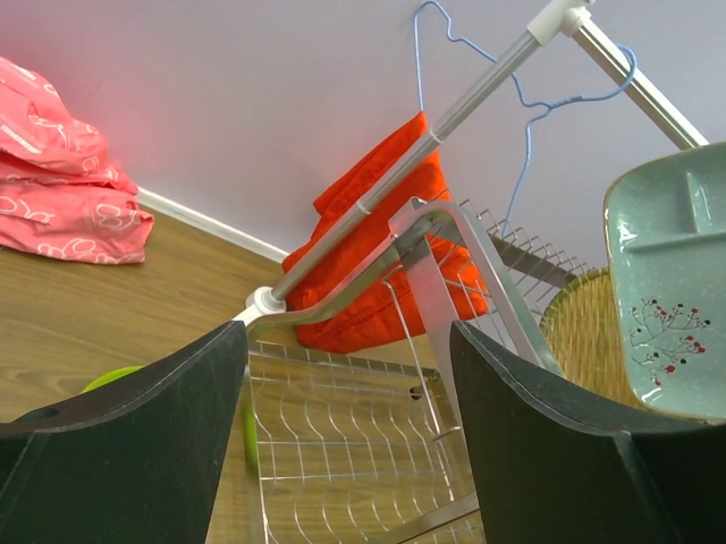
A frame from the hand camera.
> Which one's nearer, the surface at x=596, y=149 or the surface at x=590, y=503?
The surface at x=590, y=503
> Which one's nearer, the surface at x=125, y=121 or the surface at x=520, y=450?
The surface at x=520, y=450
> Which one's nearer, the surface at x=120, y=489 or the surface at x=126, y=130?
The surface at x=120, y=489
> For this image, determine the depth of the surface at x=339, y=87. Report lengths in cm. Roughly is fine.
Around 62 cm
